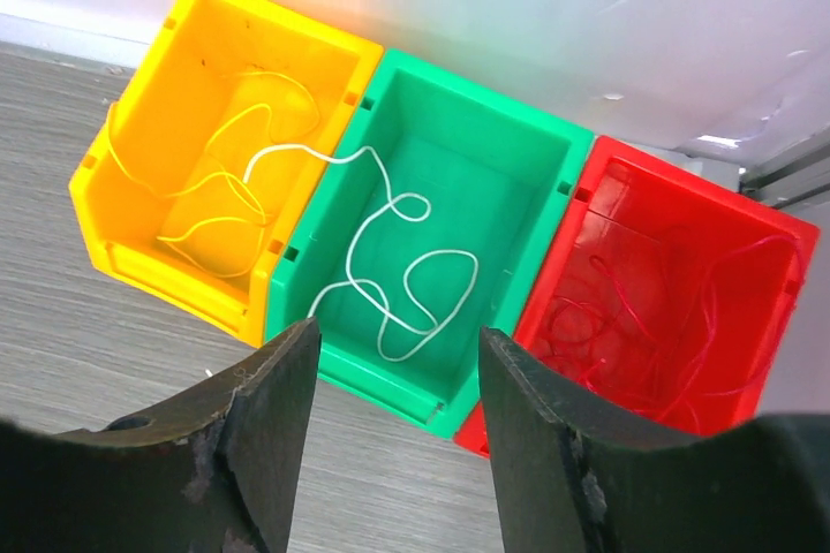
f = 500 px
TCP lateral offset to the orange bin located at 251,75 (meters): left by 0.105
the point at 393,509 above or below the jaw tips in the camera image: below
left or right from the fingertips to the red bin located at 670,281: right
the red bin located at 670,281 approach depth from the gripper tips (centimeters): 12.0
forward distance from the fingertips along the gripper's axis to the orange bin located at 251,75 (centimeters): 24.6
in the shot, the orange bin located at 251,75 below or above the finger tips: above
